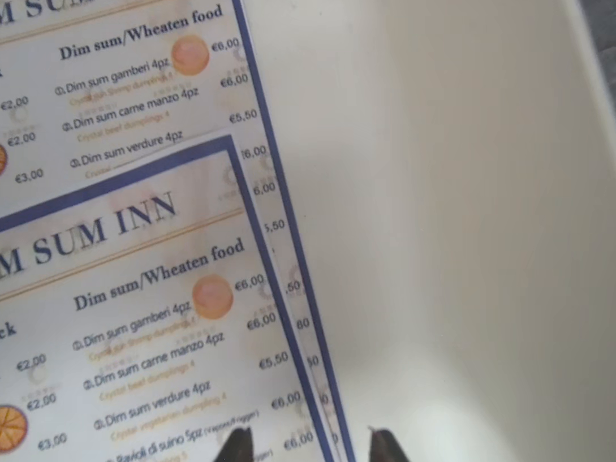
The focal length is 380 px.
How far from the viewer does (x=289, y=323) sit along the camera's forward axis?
123 millimetres

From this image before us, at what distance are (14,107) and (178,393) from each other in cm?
10.4

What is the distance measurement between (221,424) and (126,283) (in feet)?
0.17

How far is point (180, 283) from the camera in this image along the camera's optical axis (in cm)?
12.4

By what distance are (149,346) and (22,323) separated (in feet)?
0.14

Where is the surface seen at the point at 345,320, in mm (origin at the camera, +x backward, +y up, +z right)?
(-123, -27, 12)

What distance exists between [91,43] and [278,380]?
0.12 m

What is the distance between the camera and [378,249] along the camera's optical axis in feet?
0.41

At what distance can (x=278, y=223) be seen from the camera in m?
0.13

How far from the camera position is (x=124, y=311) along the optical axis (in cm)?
12.4

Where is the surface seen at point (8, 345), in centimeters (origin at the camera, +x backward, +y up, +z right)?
(-12.4, -3.4, -9.6)

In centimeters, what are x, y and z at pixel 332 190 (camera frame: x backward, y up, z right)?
(-12.6, 1.2, 0.8)

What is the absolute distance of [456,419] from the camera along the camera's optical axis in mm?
122

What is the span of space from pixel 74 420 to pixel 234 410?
50 mm

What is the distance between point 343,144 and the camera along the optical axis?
126mm

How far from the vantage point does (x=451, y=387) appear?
0.400ft

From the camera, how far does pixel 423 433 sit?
0.396 ft

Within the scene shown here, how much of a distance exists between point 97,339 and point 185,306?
0.03 m
